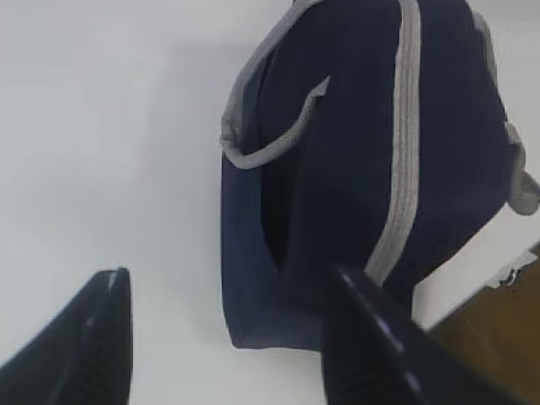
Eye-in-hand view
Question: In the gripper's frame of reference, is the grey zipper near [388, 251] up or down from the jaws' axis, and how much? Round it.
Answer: The gripper should go 11 centimeters down.

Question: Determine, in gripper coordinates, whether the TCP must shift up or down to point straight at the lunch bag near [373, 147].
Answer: You'd move down.

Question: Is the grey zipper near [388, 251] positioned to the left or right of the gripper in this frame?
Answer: I'd say right.

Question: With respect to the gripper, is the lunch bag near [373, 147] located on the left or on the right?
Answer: Hmm, right.

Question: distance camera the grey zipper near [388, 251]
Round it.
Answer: The depth is 35 centimeters.

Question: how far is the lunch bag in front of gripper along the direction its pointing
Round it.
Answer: About 23 centimeters.

